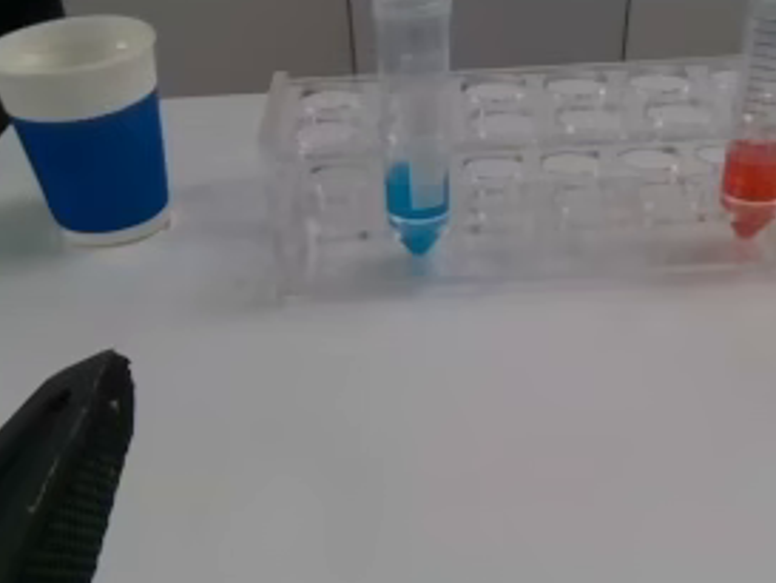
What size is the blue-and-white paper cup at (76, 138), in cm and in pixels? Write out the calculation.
Real span ≈ 10.8 cm
Edge pixels: (67, 18), (84, 242)
Apparent span = √((84 - 67)² + (242 - 18)²) = 225 px
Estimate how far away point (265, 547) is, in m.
0.304
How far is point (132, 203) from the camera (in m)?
0.449
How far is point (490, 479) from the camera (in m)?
0.322
